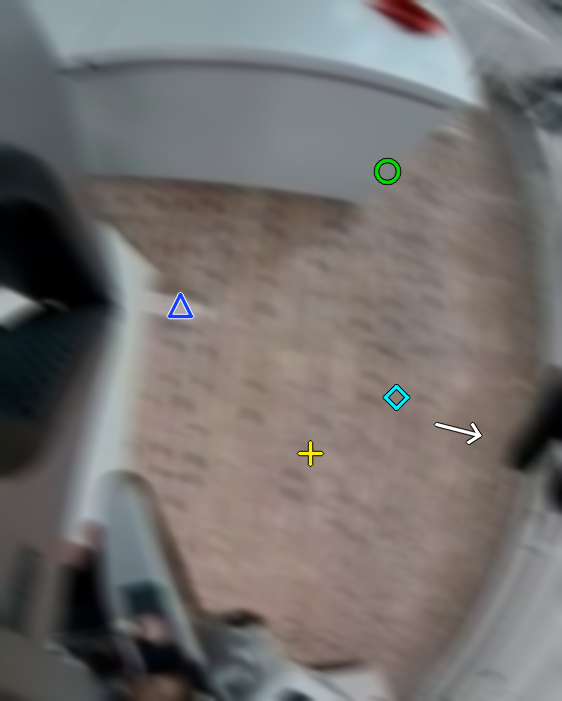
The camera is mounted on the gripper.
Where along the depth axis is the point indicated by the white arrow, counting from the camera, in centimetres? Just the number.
102.4
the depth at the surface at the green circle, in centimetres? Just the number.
66.0
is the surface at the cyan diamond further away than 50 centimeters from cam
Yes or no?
yes
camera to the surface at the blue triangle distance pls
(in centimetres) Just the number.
77.4
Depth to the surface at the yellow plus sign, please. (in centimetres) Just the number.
94.0
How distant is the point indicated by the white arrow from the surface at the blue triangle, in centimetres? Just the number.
125.8
